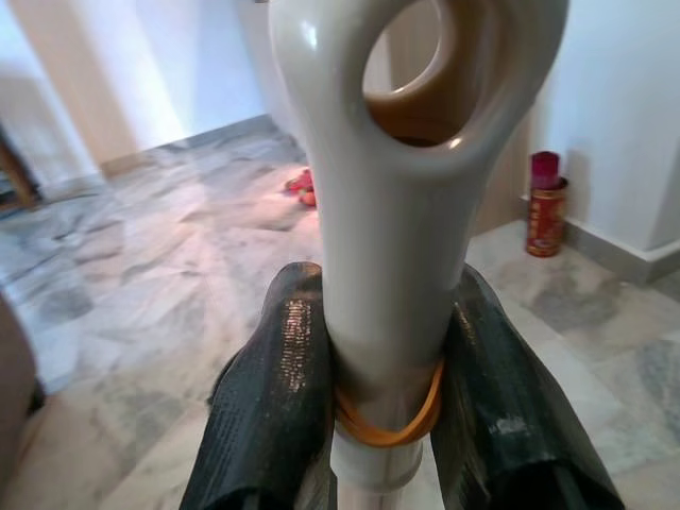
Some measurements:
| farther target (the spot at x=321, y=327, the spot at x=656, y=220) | spot at x=656, y=220 |
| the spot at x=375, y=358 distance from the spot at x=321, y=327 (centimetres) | 1.0 |
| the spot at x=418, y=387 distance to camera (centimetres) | 7.0 |
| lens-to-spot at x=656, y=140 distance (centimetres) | 97.0 |
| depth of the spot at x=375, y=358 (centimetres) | 6.6 |
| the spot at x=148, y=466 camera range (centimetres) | 96.4 |
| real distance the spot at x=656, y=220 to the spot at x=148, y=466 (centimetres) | 131.5 |
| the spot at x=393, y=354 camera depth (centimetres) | 6.6 |
